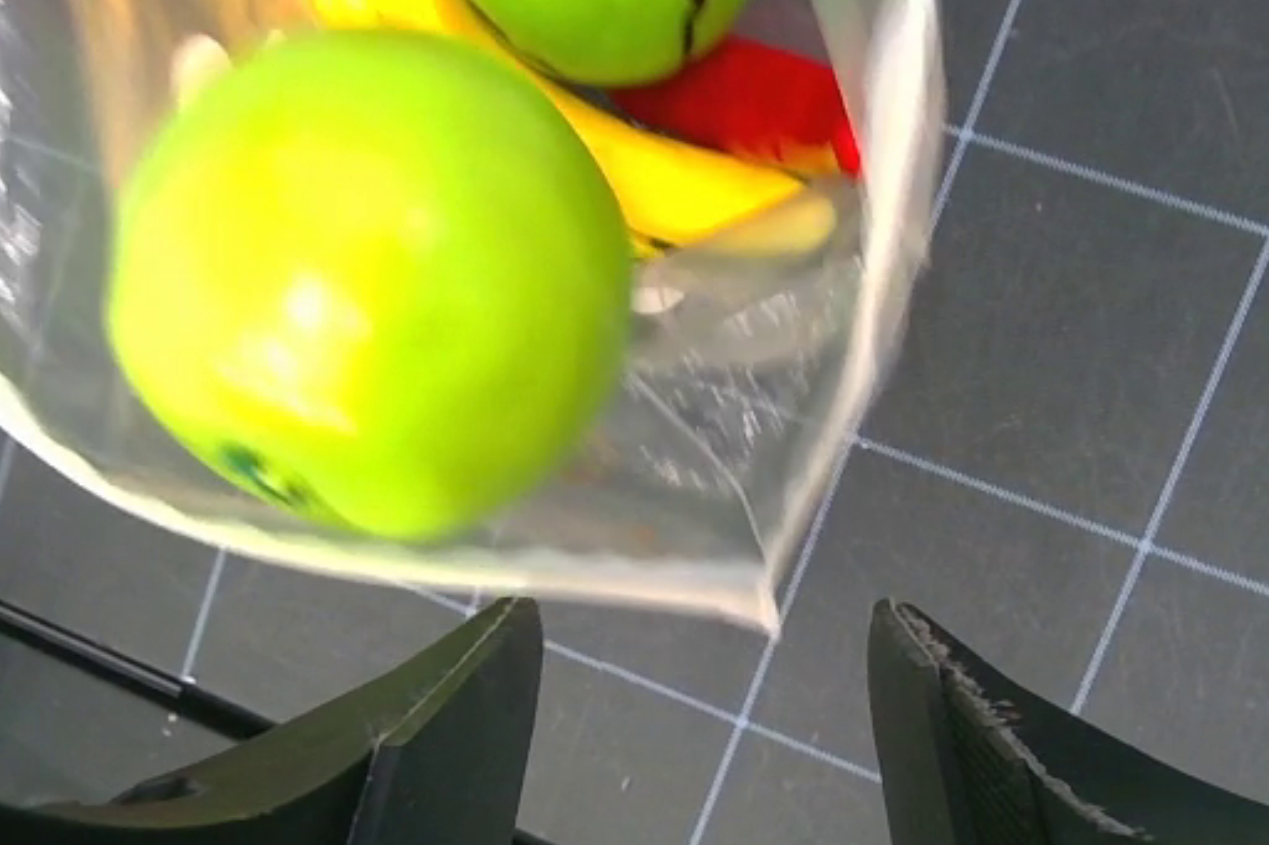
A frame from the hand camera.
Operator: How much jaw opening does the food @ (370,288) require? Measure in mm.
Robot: 73 millimeters
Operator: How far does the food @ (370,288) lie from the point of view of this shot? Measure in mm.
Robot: 127 millimeters
